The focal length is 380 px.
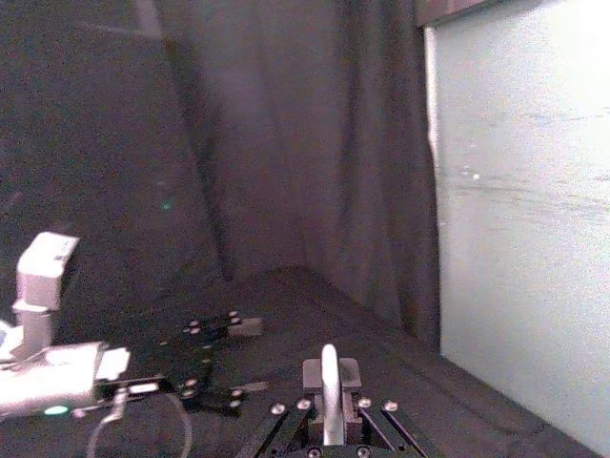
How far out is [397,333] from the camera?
564mm

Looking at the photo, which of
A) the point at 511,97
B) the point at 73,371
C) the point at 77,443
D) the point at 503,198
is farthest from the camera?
the point at 503,198

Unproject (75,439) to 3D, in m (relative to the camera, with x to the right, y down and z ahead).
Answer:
(-0.282, 0.259, 0.458)

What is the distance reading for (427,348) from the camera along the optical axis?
1.745 ft

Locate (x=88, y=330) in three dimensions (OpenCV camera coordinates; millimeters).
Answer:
(-416, 195, 716)

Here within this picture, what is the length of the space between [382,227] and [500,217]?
230 millimetres

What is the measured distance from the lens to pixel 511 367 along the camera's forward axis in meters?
0.774

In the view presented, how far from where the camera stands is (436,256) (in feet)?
2.817

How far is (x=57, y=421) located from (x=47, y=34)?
22.86 inches

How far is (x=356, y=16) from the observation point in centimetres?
69.4

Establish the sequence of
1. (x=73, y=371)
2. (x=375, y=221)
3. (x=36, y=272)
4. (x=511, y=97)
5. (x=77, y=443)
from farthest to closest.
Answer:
(x=375, y=221), (x=511, y=97), (x=77, y=443), (x=73, y=371), (x=36, y=272)

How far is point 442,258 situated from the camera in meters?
0.864

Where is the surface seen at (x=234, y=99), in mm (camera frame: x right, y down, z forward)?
(-132, -245, 708)

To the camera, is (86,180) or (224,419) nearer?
(224,419)

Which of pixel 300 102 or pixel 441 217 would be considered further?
pixel 441 217

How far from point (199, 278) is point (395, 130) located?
1.661 ft

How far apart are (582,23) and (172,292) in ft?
2.680

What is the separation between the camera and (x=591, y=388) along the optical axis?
2.085 ft

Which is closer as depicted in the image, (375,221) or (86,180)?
(86,180)

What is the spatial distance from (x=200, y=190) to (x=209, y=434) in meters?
0.448

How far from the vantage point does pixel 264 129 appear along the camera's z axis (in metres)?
0.739

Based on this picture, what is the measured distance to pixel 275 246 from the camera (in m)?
0.821

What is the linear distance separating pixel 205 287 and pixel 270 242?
16.7cm
